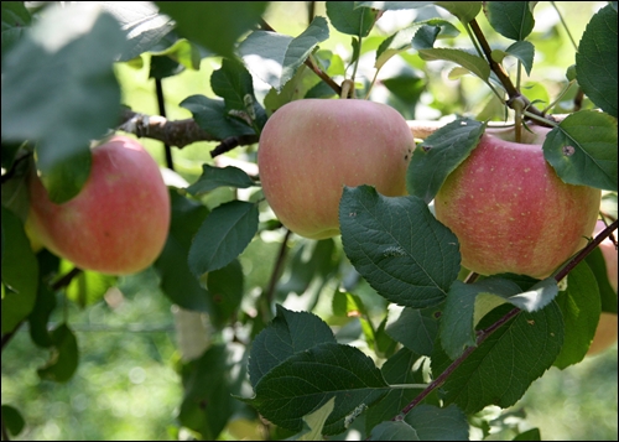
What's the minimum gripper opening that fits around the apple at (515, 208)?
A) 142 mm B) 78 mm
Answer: B
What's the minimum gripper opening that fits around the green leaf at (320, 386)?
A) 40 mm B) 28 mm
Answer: A
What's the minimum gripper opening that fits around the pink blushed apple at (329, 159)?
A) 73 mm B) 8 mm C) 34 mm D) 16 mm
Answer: A
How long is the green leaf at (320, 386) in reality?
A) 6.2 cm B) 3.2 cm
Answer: A
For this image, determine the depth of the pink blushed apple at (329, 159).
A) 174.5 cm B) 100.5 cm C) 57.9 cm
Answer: C
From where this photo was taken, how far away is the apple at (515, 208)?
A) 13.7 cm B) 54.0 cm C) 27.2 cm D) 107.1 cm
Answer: B
